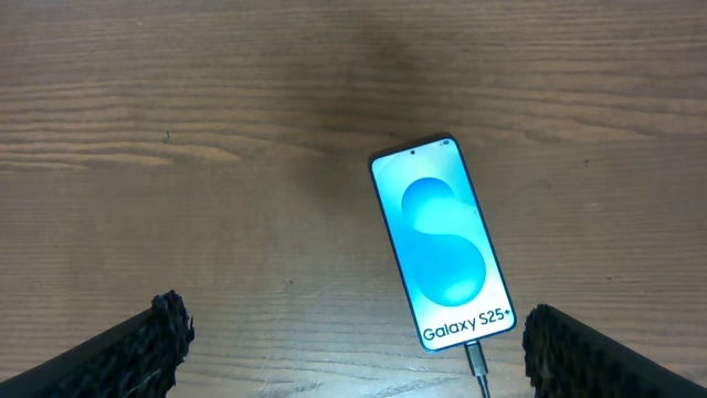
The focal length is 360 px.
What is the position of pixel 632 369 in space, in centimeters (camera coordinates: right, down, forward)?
(4.9, 3.0, 6.3)

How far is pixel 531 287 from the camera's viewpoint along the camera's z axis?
283mm

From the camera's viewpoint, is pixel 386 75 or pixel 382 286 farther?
pixel 386 75

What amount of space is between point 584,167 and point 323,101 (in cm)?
22.7

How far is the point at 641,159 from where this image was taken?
0.966 feet

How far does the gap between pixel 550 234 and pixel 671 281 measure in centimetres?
9.7

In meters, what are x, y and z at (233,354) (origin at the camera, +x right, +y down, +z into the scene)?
(-0.098, 0.123, 0.285)

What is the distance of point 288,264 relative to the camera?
0.964 feet

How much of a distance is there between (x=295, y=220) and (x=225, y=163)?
0.080 meters

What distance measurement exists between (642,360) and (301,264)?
0.816ft

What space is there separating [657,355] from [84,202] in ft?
1.584

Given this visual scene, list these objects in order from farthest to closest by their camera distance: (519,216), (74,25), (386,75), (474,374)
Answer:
(74,25)
(386,75)
(519,216)
(474,374)

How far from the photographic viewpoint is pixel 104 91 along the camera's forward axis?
0.326 m

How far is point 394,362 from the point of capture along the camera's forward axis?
0.279m

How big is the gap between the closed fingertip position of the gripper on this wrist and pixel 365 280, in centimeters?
19.7

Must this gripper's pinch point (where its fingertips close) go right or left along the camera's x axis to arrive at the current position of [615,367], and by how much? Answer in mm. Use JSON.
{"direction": "right", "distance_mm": 49}

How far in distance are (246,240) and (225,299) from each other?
5.0 centimetres

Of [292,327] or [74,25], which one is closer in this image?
[292,327]

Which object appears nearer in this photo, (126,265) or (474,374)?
(474,374)

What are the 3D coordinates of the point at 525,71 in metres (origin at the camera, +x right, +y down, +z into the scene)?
(0.147, -0.112, 0.311)

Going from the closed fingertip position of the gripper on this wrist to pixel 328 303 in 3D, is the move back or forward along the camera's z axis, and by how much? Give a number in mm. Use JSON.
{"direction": "forward", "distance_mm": 192}

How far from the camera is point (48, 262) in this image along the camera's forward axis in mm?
303

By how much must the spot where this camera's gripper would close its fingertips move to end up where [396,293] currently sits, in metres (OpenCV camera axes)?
(0.032, 0.041, 0.191)

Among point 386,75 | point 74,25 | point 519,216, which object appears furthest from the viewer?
point 74,25

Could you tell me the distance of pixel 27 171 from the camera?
1.038 ft

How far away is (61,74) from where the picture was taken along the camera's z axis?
1.085ft

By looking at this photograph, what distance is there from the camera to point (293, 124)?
12.29 inches
